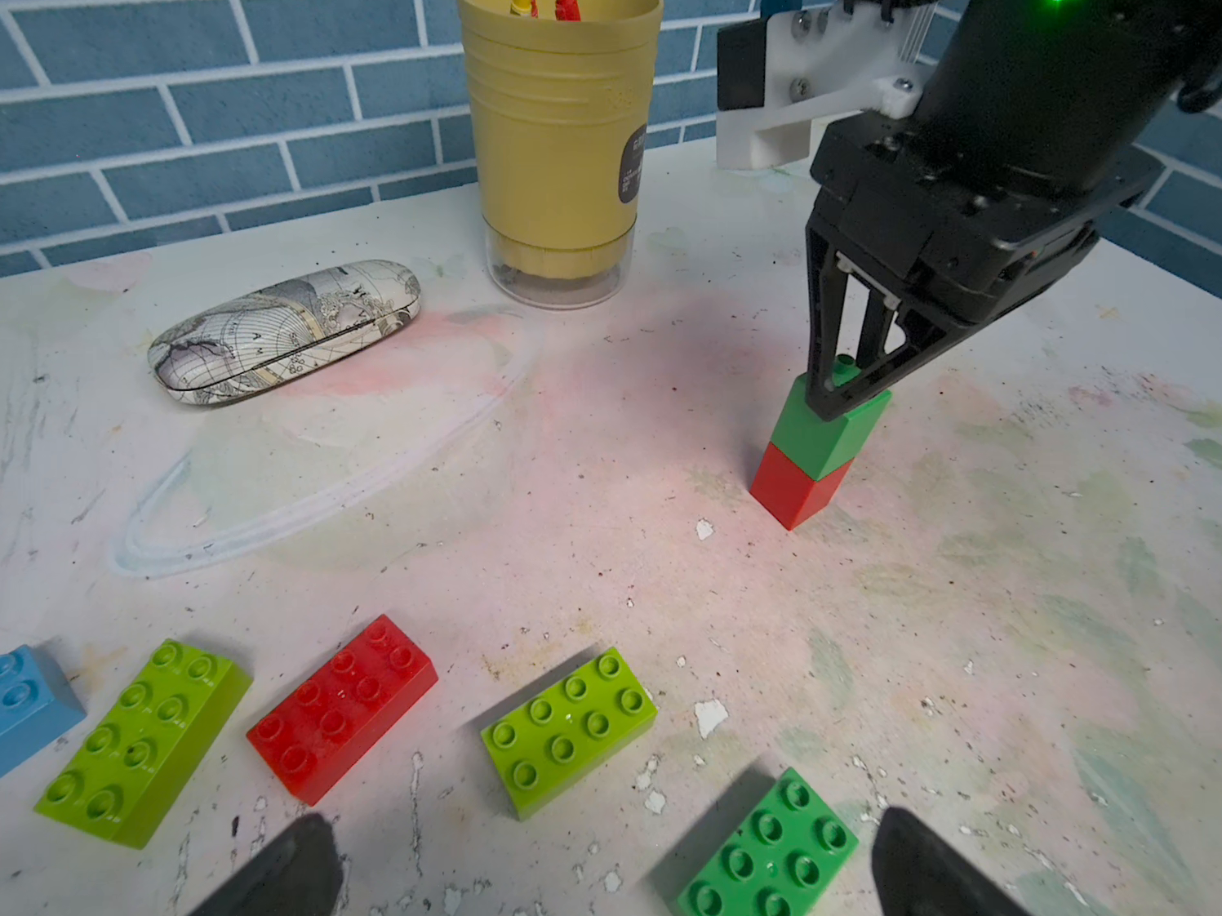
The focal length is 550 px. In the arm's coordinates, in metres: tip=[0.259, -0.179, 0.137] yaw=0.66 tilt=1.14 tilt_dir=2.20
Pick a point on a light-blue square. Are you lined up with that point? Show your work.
Light-blue square: pixel (0, 711)
Going straight down, the gripper lands at: (574, 899)
Gap right in the image ≈ -0.221 m
Gap up in the image ≈ 0.053 m
Image right, in the arm's axes = (cos(yaw), sin(yaw)) = (cos(0.66), sin(0.66)) = (0.790, 0.613)
Image up, in the arm's axes = (-sin(yaw), cos(yaw)) = (-0.613, 0.790)
Move = gap right * image right + gap up * image up = -0.221 * (0.790, 0.613) + 0.053 * (-0.613, 0.790) = (-0.207, -0.094) m
New position = tip + move = (0.259, -0.179) + (-0.207, -0.094) = (0.052, -0.273) m
Length of the move = sqrt((-0.207)^2 + (-0.094)^2) = 0.227 m
Lined up (within 0.02 m)? 0.227 >= 0.02, so no
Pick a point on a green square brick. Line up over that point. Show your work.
Green square brick: pixel (828, 436)
Going straight down, the gripper lands at: (574, 899)
Gap right in the image ≈ 0.108 m
Gap up in the image ≈ 0.158 m
Image right, in the arm's axes = (cos(yaw), sin(yaw)) = (cos(0.66), sin(0.66)) = (0.790, 0.613)
Image up, in the arm's axes = (-sin(yaw), cos(yaw)) = (-0.613, 0.790)
Move = gap right * image right + gap up * image up = 0.108 * (0.790, 0.613) + 0.158 * (-0.613, 0.790) = (-0.012, 0.191) m
New position = tip + move = (0.259, -0.179) + (-0.012, 0.191) = (0.247, 0.012) m
Length of the move = sqrt((-0.012)^2 + 0.191^2) = 0.191 m
Lined up to begin with (within 0.02 m)? 0.191 >= 0.02, so no
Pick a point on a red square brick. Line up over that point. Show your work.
Red square brick: pixel (797, 490)
Going straight down, the gripper lands at: (574, 899)
Gap right in the image ≈ 0.107 m
Gap up in the image ≈ 0.159 m
Image right, in the arm's axes = (cos(yaw), sin(yaw)) = (cos(0.66), sin(0.66)) = (0.790, 0.613)
Image up, in the arm's axes = (-sin(yaw), cos(yaw)) = (-0.613, 0.790)
Move = gap right * image right + gap up * image up = 0.107 * (0.790, 0.613) + 0.159 * (-0.613, 0.790) = (-0.013, 0.191) m
New position = tip + move = (0.259, -0.179) + (-0.013, 0.191) = (0.246, 0.012) m
Length of the move = sqrt((-0.013)^2 + 0.191^2) = 0.191 m
Lined up to begin with (within 0.02 m)? 0.191 >= 0.02, so no
